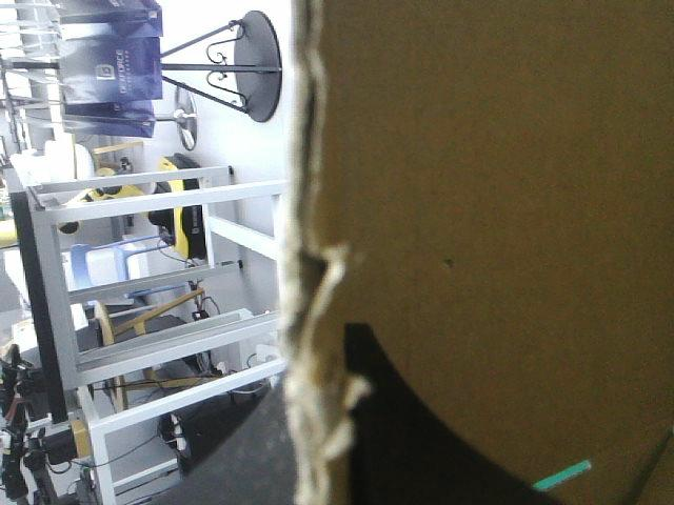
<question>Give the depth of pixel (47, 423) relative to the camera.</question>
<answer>199 cm.</answer>
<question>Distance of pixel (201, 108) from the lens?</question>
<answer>297 cm.</answer>
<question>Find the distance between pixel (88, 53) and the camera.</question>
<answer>201 cm.</answer>
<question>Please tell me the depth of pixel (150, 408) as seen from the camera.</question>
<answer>198 cm.</answer>
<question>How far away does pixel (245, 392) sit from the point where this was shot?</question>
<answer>243 cm.</answer>
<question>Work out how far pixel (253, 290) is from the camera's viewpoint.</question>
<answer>285 cm.</answer>
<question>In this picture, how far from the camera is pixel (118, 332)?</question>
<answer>339 cm.</answer>
